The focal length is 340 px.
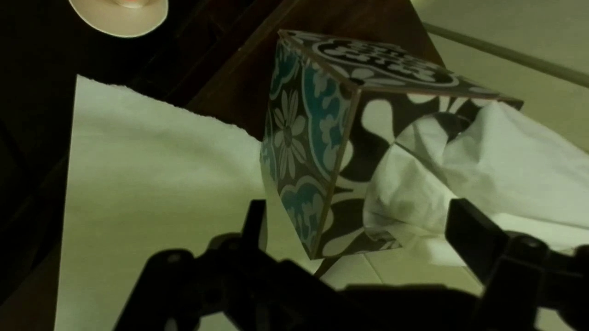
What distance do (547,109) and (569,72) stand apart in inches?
1.83

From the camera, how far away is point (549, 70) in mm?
364

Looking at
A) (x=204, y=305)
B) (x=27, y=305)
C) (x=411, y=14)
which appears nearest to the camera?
(x=204, y=305)

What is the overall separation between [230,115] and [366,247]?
0.488ft

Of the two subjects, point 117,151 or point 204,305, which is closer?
point 204,305

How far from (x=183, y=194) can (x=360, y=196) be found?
0.167m

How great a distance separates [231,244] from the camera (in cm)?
11.4

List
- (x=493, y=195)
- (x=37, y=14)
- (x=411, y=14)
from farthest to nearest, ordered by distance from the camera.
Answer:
(x=37, y=14)
(x=411, y=14)
(x=493, y=195)

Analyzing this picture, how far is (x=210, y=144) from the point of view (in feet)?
0.937

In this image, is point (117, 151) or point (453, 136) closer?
point (453, 136)

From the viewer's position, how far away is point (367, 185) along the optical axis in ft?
0.642

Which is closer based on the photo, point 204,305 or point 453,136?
point 204,305

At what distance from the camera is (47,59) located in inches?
17.11

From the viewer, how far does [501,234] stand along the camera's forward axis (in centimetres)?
12.6

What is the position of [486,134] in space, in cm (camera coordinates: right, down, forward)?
(9.7, -1.7, 17.3)

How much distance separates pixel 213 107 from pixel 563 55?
1.217ft

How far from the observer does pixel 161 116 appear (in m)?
0.257

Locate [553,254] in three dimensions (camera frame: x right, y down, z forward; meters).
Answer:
(0.087, 0.030, 0.114)

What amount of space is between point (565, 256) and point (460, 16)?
49.0 cm

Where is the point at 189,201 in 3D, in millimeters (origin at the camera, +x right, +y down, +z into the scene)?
(-95, 30, 301)

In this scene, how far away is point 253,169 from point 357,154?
0.157 metres

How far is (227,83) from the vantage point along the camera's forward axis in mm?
261

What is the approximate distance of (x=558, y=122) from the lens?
1.078 feet
